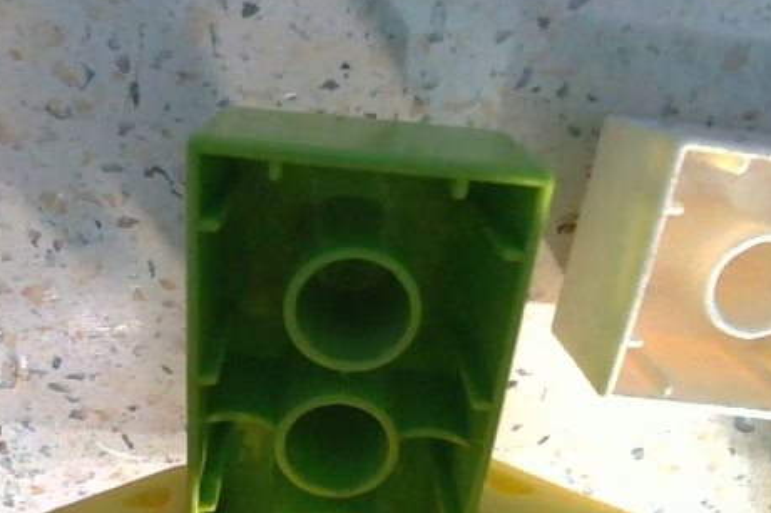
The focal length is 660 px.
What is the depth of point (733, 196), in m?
0.08
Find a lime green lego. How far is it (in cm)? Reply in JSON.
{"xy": [352, 381], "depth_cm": 7.4}
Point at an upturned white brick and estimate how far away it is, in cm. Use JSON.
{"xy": [719, 289], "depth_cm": 7.6}
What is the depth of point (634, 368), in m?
0.08
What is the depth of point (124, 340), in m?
0.10
